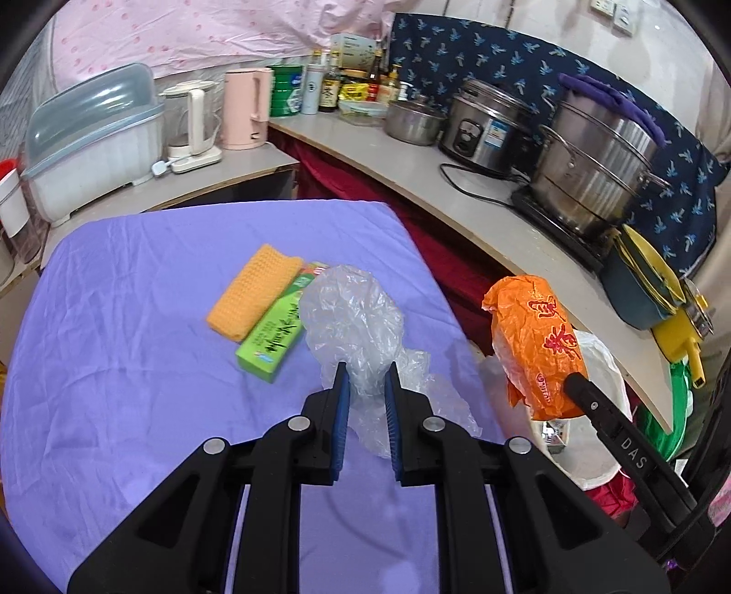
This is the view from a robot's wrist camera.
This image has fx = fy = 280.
How far into the scene is the curved counter at [434, 184], counting from the camera?

22.2 inches

I want to know how far the orange cloth at [251, 293] is from the camera.

12.0 inches

Find a green box. Give the pixel, then the depth in inches.

[274, 334], 10.4 inches

